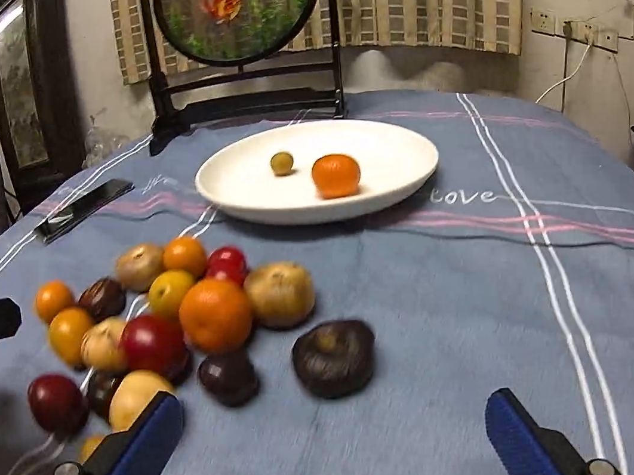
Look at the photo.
1. What does the wrinkled dark brown fruit at column 332, row 358 measure across in mm?
The real width of the wrinkled dark brown fruit at column 332, row 358 is roughly 42 millimeters.
2. Camera distance of the white oval plate at column 395, row 159 in mm?
The depth of the white oval plate at column 395, row 159 is 396 millimeters.
3. Given the wrinkled dark brown fruit at column 332, row 358 and the framed stand at column 216, row 33, return the one farther from the camera.
For the wrinkled dark brown fruit at column 332, row 358 versus the framed stand at column 216, row 33, the deeper object is the framed stand.
